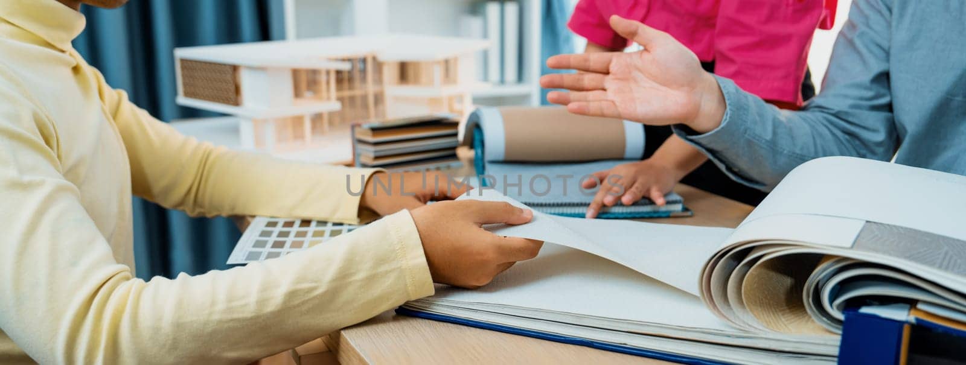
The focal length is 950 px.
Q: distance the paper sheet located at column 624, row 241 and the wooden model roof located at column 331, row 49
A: The distance from the paper sheet located at column 624, row 241 to the wooden model roof located at column 331, row 49 is 3ft.
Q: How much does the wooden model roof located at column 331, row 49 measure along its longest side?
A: Judging from the image, the wooden model roof located at column 331, row 49 is about 2ft long.
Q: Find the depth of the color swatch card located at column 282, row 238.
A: From the viewpoint of this photo, the color swatch card located at column 282, row 238 is 4ft away.
